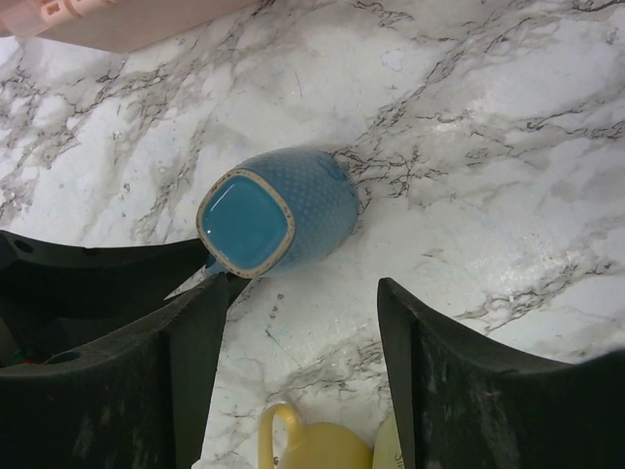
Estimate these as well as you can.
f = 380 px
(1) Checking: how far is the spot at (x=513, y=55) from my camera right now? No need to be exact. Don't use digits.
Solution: Twenty-four centimetres.
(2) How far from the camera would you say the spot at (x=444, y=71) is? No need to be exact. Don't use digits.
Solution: Twenty-five centimetres.
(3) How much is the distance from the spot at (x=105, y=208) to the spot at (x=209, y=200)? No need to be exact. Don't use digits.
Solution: Twenty centimetres.
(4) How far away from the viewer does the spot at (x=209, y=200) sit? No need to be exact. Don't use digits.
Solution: Twenty centimetres.
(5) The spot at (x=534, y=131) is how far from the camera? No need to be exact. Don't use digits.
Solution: Twenty-four centimetres.
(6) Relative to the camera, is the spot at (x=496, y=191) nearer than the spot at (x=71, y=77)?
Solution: Yes.
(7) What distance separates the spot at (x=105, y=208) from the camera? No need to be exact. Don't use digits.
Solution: Thirty-five centimetres.
